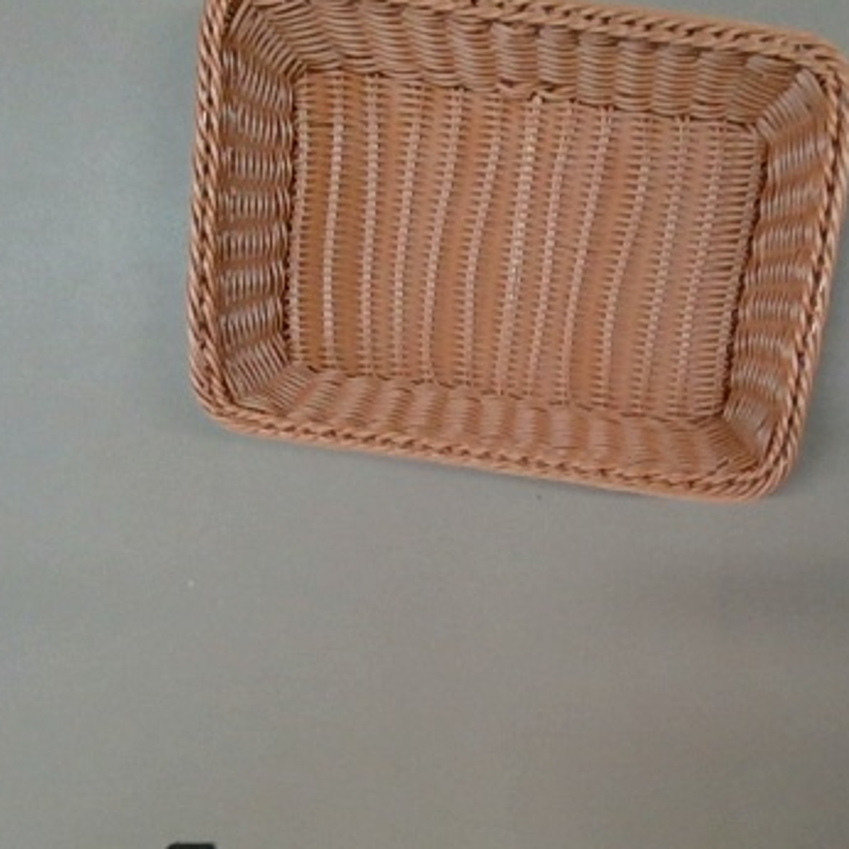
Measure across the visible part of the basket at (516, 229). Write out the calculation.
Real span ~ 34.6 cm
Edge pixels: (195, 184), (831, 278)
Span in the image = sqrt((831 - 195)**2 + (278 - 184)**2) = 643 px
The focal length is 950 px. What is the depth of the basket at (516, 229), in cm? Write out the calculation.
Distance from the camera = focal length * real span / span in the image = 950 * 34.6 / 643 = 51.1 cm
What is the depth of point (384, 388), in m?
0.58
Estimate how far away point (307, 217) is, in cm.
56.8
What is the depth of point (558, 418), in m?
0.58
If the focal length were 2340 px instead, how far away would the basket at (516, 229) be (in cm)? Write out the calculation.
Distance from the camera = focal length * real span / span in the image = 2340 * 34.6 / 643 = 125.9 cm
